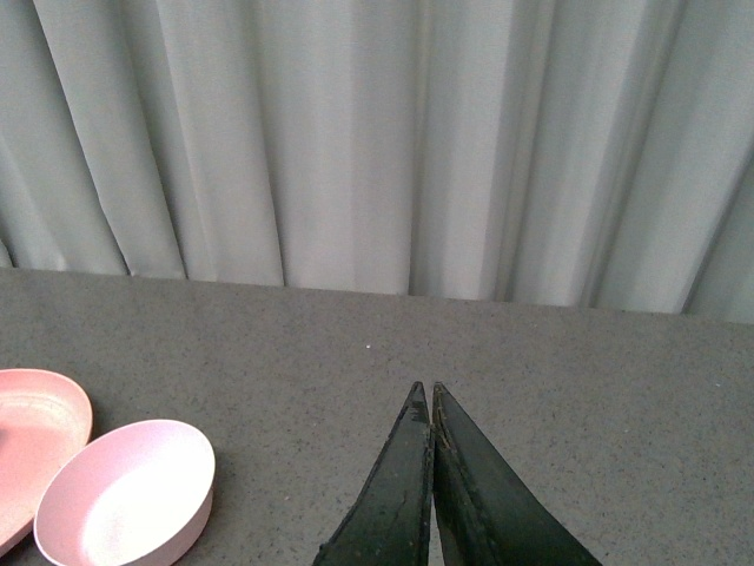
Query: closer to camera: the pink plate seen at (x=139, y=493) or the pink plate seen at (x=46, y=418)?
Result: the pink plate seen at (x=139, y=493)
